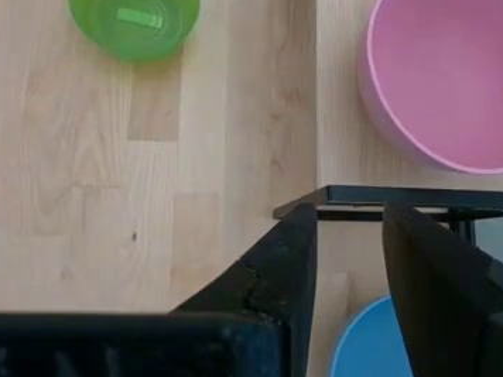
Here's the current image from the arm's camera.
<question>If the camera rolled a full turn around its lens axis, which side of the image would the blue bowl seen at (372, 366) be on, left or right?</question>
<answer>Right</answer>
<question>Which way should the gripper drift, left or right, to steer clear of the round pink plastic bowl seen at (459, 67)?</question>
<answer>Left</answer>
